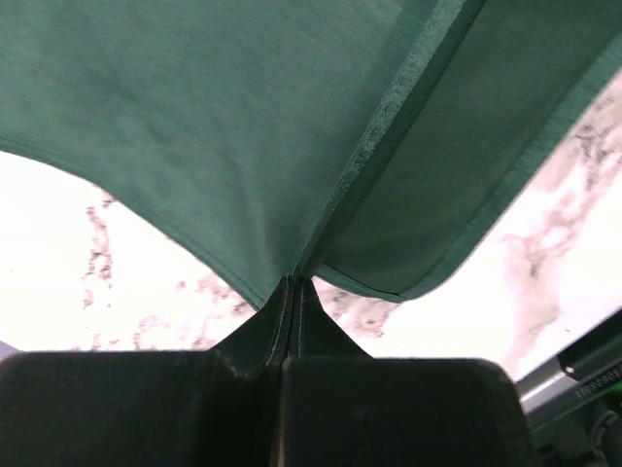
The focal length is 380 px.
Query: Estimate the distance that separates the point at (426, 191) and the point at (209, 267).
Options: 19.4cm | 11.3cm
Result: 11.3cm
Query: How much is the distance from the point at (558, 27) to the point at (131, 157)?
Options: 31.8cm | 16.9cm
Result: 16.9cm
Query: Is the point at (513, 17) more distant from the camera than 8cm?
Options: No | Yes
Result: Yes
Query: What's nearer the camera in this picture, the point at (558, 27) or the point at (131, 157)?
Options: the point at (131, 157) | the point at (558, 27)
Result: the point at (558, 27)
Query: What's the 3D distance the point at (513, 17) to the point at (305, 433)?
Options: 8.1cm | 13.4cm
Result: 13.4cm
